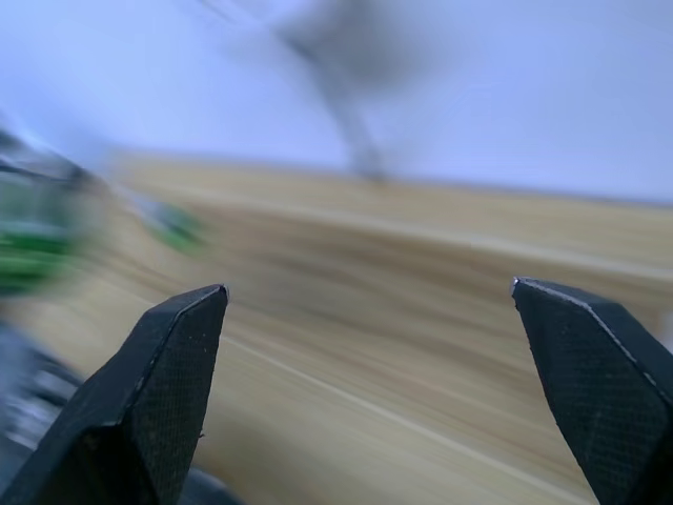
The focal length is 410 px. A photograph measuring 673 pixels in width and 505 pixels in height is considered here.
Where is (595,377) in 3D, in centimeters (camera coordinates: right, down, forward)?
(4.5, 2.2, 7.2)

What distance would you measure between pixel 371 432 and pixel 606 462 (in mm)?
236

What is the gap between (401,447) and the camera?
0.27 metres

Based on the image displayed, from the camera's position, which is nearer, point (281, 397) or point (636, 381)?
point (636, 381)

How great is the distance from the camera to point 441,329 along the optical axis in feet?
0.97

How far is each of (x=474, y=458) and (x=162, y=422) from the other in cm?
23.7

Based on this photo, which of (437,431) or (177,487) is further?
(437,431)

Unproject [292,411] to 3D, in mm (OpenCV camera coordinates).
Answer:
(-35, 124, 321)

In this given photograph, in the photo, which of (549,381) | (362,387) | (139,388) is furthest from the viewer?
(362,387)

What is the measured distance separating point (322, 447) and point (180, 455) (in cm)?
24.9

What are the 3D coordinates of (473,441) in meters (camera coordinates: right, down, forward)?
(0.084, 0.117, 0.255)

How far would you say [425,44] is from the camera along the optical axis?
26.1cm

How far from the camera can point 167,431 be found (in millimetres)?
67

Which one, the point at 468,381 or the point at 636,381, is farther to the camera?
the point at 468,381

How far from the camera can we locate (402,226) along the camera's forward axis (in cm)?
35.4

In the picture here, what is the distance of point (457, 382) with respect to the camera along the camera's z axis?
0.28m

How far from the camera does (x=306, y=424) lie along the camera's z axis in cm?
31.1

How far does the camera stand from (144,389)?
61mm

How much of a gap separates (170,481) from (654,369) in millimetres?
79

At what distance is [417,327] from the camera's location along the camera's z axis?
30.6cm

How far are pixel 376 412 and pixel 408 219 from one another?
0.520ft

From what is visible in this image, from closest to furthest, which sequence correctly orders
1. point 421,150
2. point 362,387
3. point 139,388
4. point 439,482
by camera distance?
point 139,388 → point 439,482 → point 362,387 → point 421,150

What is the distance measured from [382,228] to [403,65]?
0.441ft
